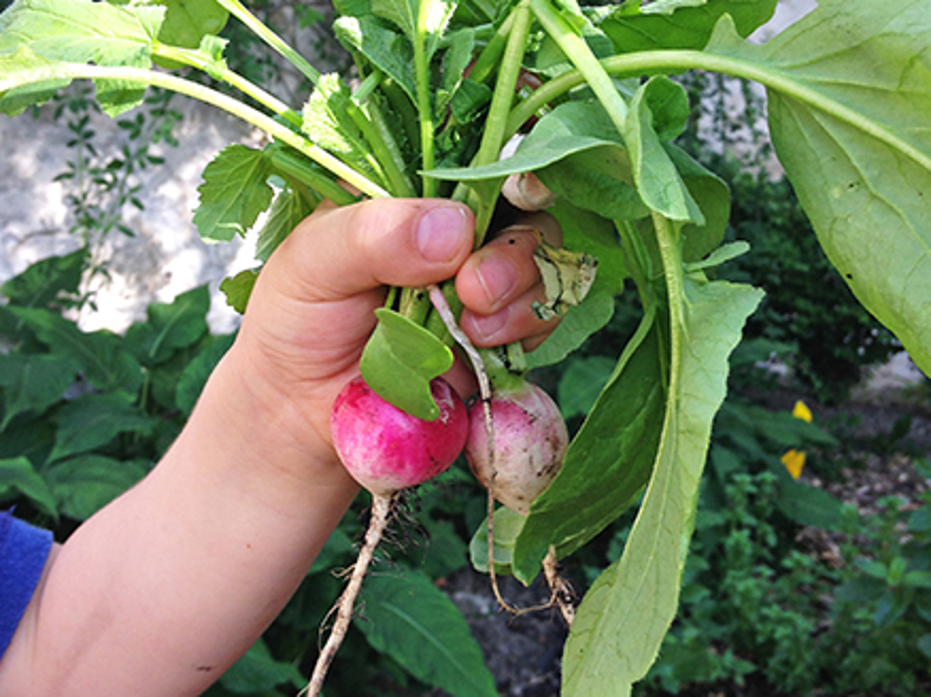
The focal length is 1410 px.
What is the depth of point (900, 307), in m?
0.28
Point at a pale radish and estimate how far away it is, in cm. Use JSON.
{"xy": [517, 445], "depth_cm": 34.2}
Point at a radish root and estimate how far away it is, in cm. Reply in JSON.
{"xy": [492, 443], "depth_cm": 34.1}
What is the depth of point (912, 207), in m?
0.27
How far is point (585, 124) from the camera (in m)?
0.29
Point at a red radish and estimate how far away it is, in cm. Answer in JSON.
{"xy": [396, 436], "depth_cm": 33.4}
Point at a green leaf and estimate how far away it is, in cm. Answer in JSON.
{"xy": [655, 528], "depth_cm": 27.8}
